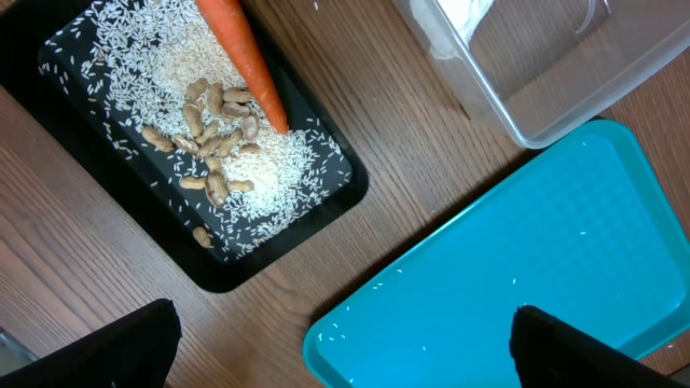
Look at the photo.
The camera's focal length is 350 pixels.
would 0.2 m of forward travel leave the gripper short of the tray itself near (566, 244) Yes.
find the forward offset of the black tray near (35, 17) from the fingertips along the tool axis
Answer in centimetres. The black tray near (35, 17): 23.5 cm.
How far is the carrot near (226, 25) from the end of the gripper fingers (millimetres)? roughly 261 mm
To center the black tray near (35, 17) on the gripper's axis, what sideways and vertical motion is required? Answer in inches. The alignment correction needed for the black tray near (35, 17) in the gripper frame is 9.6 in to the left and 3.0 in up.
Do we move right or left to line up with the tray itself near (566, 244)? Right.
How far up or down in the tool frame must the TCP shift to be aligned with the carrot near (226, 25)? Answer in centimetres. The gripper's vertical error to the carrot near (226, 25), expressed in its own frame, is 7.1 cm up.
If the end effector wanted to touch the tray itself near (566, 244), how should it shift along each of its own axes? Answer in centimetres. Move 24.6 cm to the right, 14.8 cm down and 25.3 cm forward.
